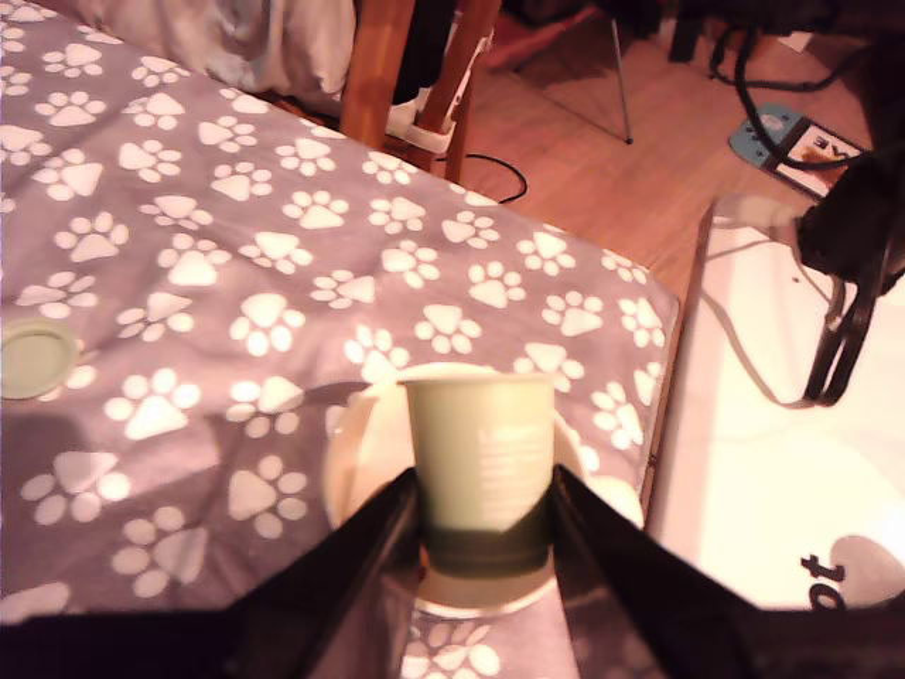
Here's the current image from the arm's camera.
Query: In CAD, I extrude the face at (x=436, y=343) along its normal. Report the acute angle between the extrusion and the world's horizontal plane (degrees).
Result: 90
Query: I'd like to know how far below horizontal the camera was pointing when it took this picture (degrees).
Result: 51
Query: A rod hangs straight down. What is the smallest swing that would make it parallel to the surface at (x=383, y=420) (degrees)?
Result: 13
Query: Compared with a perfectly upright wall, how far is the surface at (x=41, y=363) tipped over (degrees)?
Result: 85
